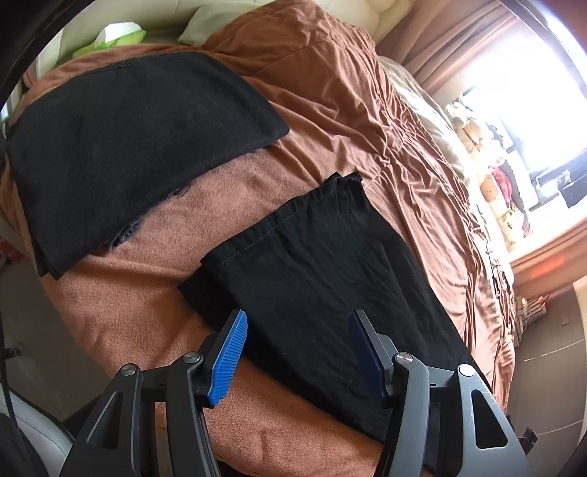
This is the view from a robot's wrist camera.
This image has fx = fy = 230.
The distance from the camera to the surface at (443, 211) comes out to 50.1 centimeters.
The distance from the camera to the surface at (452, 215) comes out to 51.7 centimeters.
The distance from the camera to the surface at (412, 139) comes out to 61.9 centimeters.
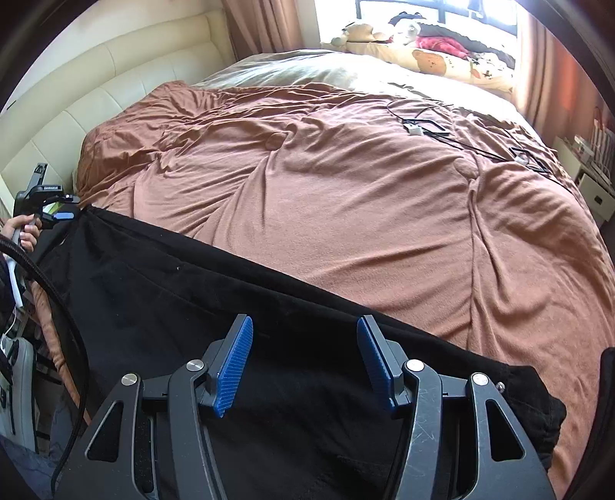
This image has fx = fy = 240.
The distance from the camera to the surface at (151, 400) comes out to 6.6 centimeters.
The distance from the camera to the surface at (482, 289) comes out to 25.8 centimeters.
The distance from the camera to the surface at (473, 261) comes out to 28.3 centimeters.
